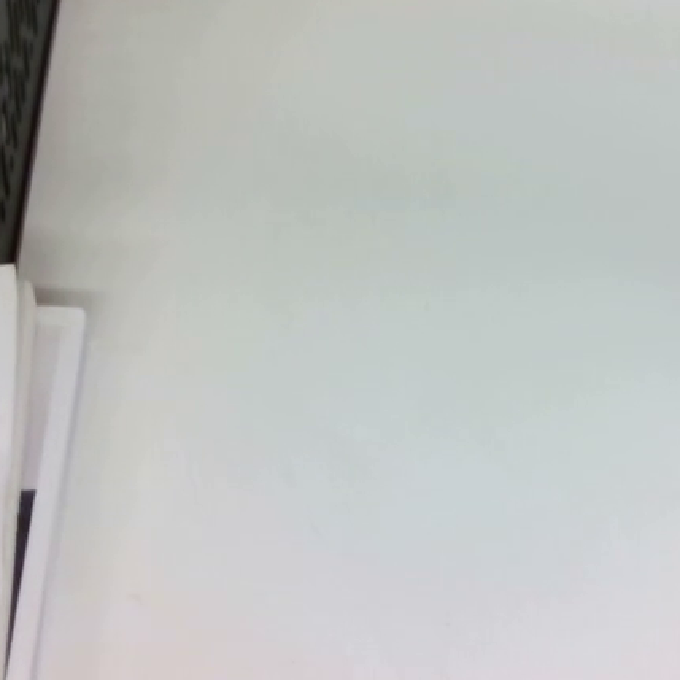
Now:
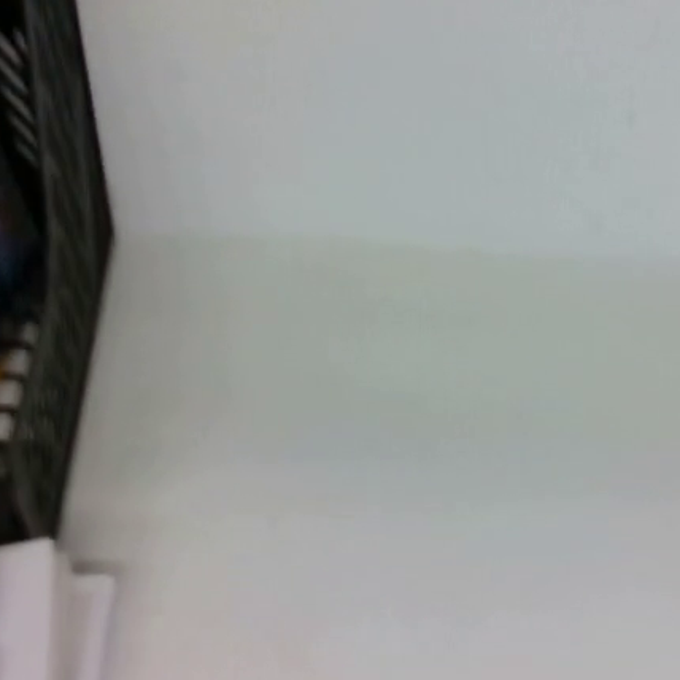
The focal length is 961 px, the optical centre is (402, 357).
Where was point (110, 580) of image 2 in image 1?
[81, 314]
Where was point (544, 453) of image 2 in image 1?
[573, 208]
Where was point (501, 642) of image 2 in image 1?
[511, 412]
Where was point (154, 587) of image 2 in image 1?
[131, 325]
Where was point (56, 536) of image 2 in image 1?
[17, 261]
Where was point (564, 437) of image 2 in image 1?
[598, 191]
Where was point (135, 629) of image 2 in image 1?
[111, 371]
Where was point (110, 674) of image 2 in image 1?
[83, 417]
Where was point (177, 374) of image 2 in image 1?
[154, 75]
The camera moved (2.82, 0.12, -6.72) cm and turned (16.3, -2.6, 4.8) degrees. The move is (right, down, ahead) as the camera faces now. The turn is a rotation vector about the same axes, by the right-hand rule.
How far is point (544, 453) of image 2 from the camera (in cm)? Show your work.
Same point in image 1: (573, 208)
Lens distortion: small
Corrected for the turn = (573, 208) rotated by (-16.3, 2.6, -4.8) degrees = (616, 467)
Disparity in x = 616 − 544 = 72 px
Pixels from centre = 616 − 402 = 214 px
Depth = (focal length × move right − pixels from centre × move ahead) ÷ disparity = (961 × 2.82 − 214 × (-6.72)) ÷ 72 = (2710.02 − (-1438.08)) ÷ 72 = 4148.1 ÷ 72 = 57.6 cm
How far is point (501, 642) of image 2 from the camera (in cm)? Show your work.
Same point in image 1: (511, 412)
Lens distortion: small
Corrected for the turn = (511, 412) rotated by (-16.3, 2.6, -4.8) degrees = (580, 688)
Disparity in x = 580 − 501 = 79 px
Pixels from centre = 580 − 402 = 178 px
Depth = (focal length × move right − pixels from centre × move ahead) ÷ disparity = (961 × 2.82 − 178 × (-6.72)) ÷ 79 = (2710.02 − (-1196.16)) ÷ 79 = 3906.18 ÷ 79 = 49.4 cm
